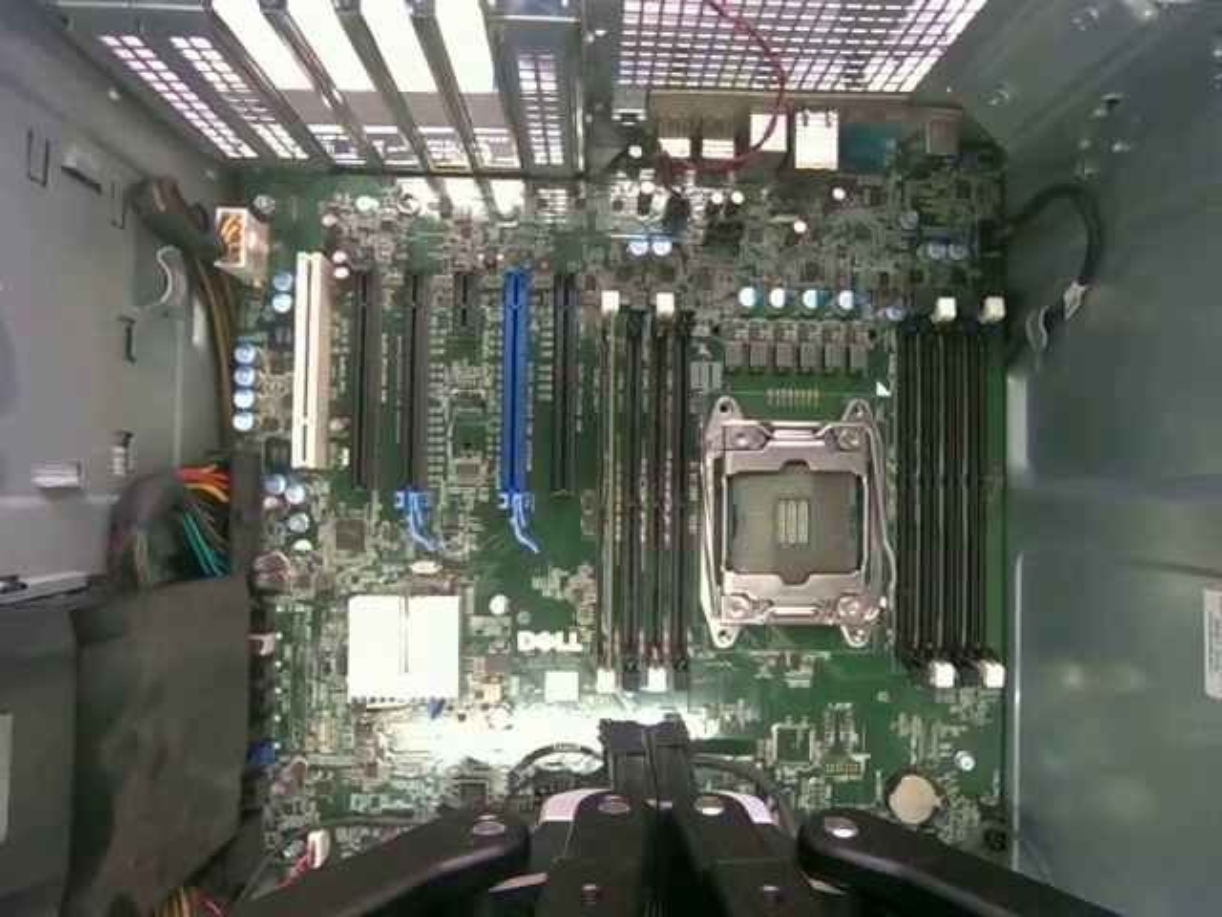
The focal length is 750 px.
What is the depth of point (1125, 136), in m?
0.247
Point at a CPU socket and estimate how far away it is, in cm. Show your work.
Position in the image: (795, 549)
Edges: (797, 423), (797, 625)
Apparent size = 625 − 423 = 202 px
True size ≈ 8.4 cm
Depth = focal length × true size / apparent size = 750 × 8.4 / 202 = 31.2 cm
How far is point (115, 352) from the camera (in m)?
0.246
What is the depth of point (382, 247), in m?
0.315
